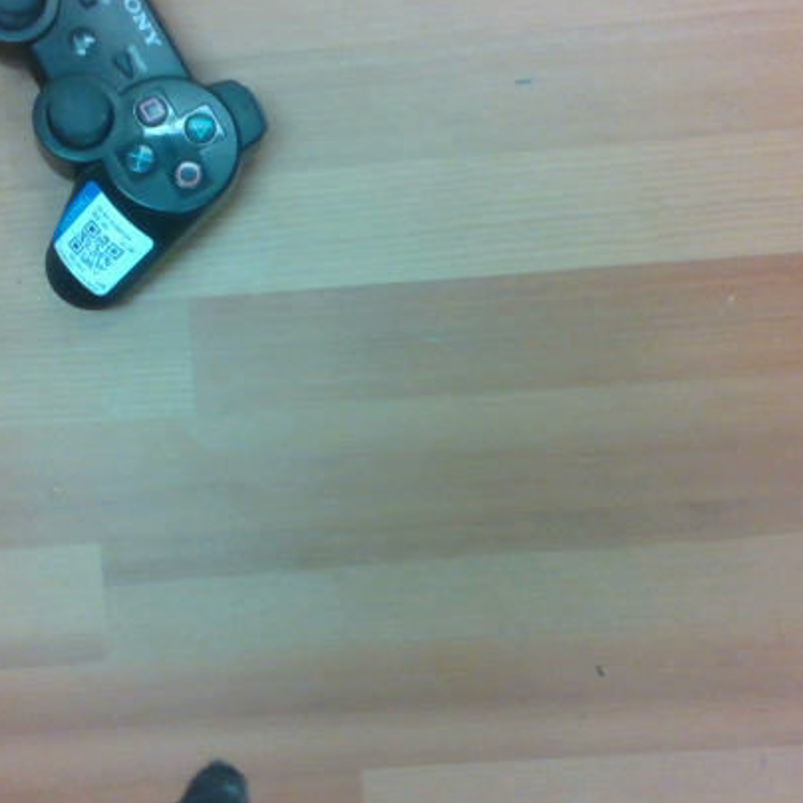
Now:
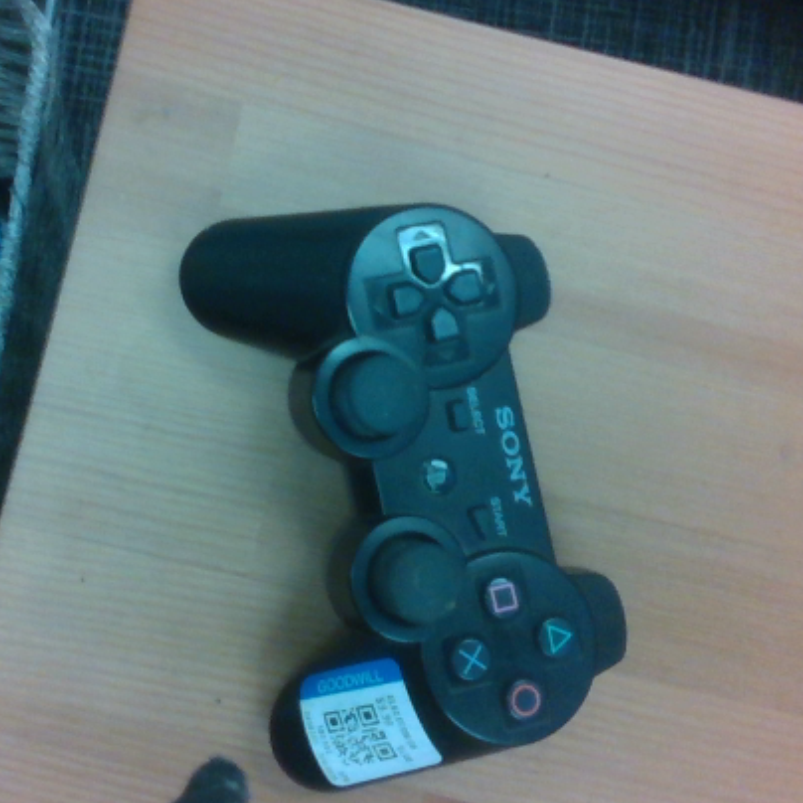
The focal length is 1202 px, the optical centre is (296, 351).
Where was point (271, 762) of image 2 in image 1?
[67, 308]
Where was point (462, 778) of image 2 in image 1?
[208, 279]
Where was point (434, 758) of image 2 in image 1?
[147, 242]
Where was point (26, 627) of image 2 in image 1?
out of view
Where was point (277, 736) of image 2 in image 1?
[52, 280]
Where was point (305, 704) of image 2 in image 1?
[57, 244]
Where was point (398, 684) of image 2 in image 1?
[100, 196]
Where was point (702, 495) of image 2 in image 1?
[328, 21]
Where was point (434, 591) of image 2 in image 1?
[88, 111]
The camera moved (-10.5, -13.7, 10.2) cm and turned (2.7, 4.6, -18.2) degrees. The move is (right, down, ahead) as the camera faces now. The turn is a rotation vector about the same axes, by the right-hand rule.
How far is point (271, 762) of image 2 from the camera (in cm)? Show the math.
Match in image 1: (67, 308)
Lens distortion: small
With the camera's turn undone = (67, 308) rotated by (-2.7, -4.6, 18.2) degrees = (-16, 278)
Parallax in y = 278 - 762 = -484 px
Pixels from centre = 278 - 351 = -73 px
Depth = (focal length * move down - pixels from centre * move ahead) / parallax = (1202 * (-13.7) - (-73) * 10.2) / (-484) = (-16467.4 - (-744.6)) / (-484) = -15722.8 / (-484) = 32.5 cm
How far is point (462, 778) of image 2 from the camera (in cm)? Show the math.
Match in image 1: (208, 279)
Lens distortion: small
With the camera's turn undone = (208, 279) rotated by (-2.7, -4.6, 18.2) degrees = (130, 295)
Parallax in y = 295 - 778 = -483 px
Pixels from centre = 295 - 351 = -56 px
Depth = (focal length * move down - pixels from centre * move ahead) / parallax = (1202 * (-13.7) - (-56) * 10.2) / (-483) = (-16467.4 - (-571.2)) / (-483) = -15896.2 / (-483) = 32.9 cm
